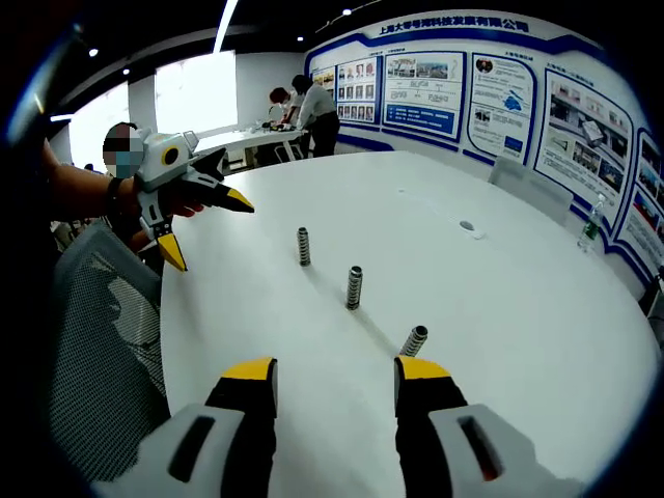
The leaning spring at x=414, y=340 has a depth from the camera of 16.8 cm.
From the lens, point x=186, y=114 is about 271.5 cm away.
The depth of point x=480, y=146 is 155.0 cm.
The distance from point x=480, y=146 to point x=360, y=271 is 216.3 cm.
